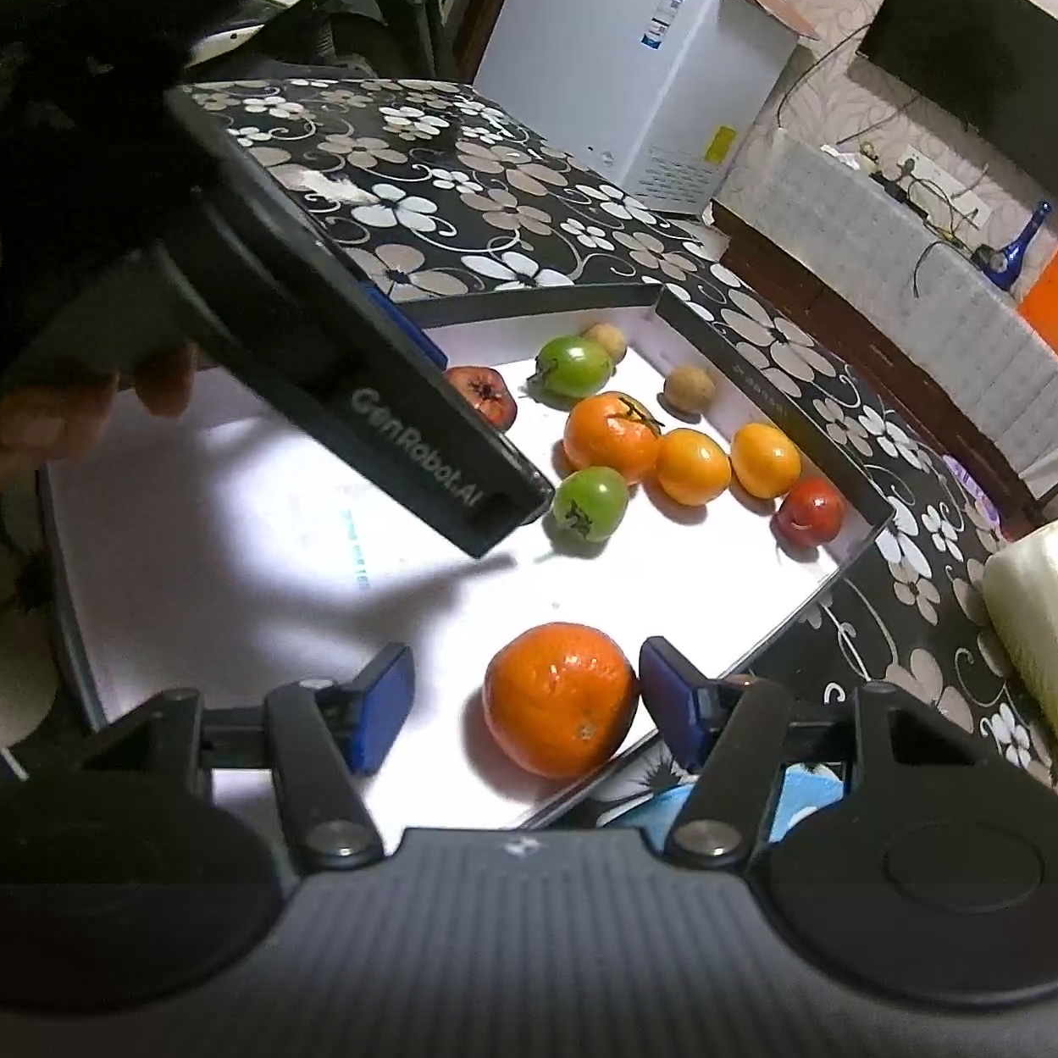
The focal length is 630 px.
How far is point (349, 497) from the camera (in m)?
0.213
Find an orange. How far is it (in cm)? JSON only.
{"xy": [559, 691], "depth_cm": 14.2}
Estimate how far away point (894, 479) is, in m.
0.377
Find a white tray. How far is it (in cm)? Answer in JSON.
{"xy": [225, 561], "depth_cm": 18.0}
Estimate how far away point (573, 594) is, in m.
0.219
